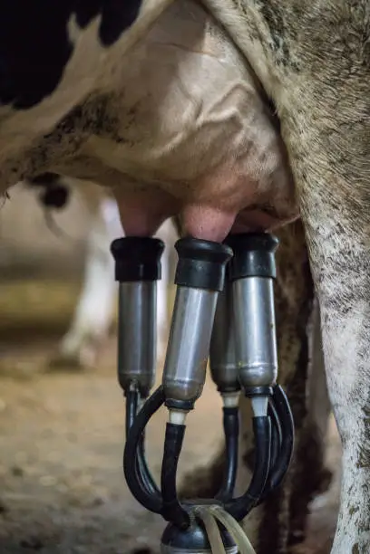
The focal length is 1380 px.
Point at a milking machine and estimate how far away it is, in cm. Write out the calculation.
Location: (237, 369)
Endpoints: (196, 239), (209, 551)
Span in pixels = √((209 − 196)² + (551 − 239)²) = 312 px
Physical span ≈ 35.3 cm
Distance = focal length × physical span / span in pixels = 1380 × 35.3 / 312 = 156.1 cm
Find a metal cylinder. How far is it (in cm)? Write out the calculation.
Location: (189, 344)
Endpoints: (180, 400), (198, 289)
Span in pixels = √((198 − 180)² + (400 − 289)²) = 112 px
Physical span ≈ 12.3 cm
Distance = focal length × physical span / span in pixels = 1380 × 12.3 / 112 = 151.6 cm
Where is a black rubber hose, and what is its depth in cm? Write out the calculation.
Location: (132, 453)
Endpoints: (140, 503), (159, 386)
Span in pixels = √((159 − 140)² + (503 − 386)²) = 119 px
Physical span ≈ 13.3 cm
Distance = focal length × physical span / span in pixels = 1380 × 13.3 / 119 = 154.2 cm
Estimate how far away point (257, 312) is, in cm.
155.9
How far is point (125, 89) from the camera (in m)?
1.409
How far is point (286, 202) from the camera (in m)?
1.566
